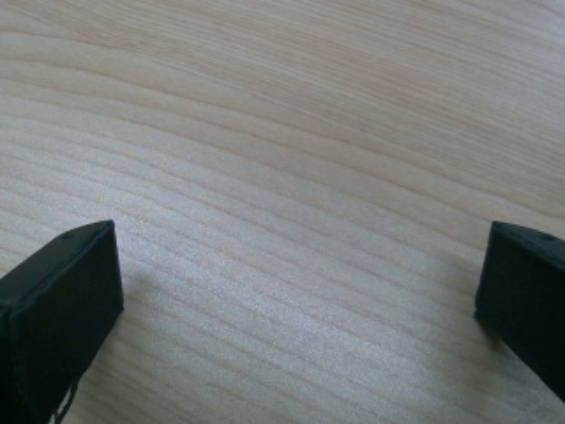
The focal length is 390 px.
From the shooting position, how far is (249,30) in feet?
0.47

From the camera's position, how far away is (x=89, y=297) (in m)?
0.07

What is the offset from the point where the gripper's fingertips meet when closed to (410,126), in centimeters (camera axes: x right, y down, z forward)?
(3.8, -3.4, 1.4)

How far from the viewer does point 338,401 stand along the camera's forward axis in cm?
9.0

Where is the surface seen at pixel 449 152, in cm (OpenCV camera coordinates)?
(5.2, -1.8, 12.2)

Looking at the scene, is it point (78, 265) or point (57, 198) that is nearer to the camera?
point (78, 265)

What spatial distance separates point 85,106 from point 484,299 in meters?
0.13

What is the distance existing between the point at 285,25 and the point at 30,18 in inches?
3.88

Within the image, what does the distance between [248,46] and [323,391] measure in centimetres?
11.6

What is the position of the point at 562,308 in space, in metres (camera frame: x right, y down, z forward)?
(0.048, 0.016, 0.067)

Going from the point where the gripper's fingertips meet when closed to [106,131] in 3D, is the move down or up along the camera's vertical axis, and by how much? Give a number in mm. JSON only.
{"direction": "up", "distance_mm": 32}

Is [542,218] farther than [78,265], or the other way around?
[542,218]

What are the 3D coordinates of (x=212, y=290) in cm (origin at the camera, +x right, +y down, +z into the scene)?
(-1.8, 2.1, 10.0)

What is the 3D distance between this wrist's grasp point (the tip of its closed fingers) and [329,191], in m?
0.02

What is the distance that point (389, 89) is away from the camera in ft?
0.44

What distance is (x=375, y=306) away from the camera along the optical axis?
0.328 ft

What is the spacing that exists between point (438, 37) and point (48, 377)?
15.8 centimetres

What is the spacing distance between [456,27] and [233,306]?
0.437 ft

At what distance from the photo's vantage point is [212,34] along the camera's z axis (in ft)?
0.47

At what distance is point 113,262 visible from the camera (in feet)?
0.26

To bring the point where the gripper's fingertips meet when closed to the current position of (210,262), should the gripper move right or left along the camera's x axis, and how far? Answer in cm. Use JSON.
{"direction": "left", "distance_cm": 2.3}

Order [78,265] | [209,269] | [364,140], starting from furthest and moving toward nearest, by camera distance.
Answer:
[364,140], [209,269], [78,265]

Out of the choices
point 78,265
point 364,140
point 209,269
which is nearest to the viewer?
point 78,265

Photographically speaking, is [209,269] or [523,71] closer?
[209,269]

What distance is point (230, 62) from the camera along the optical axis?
5.36 inches

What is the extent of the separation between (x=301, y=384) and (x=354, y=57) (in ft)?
0.36

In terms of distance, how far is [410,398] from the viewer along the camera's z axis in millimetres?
91
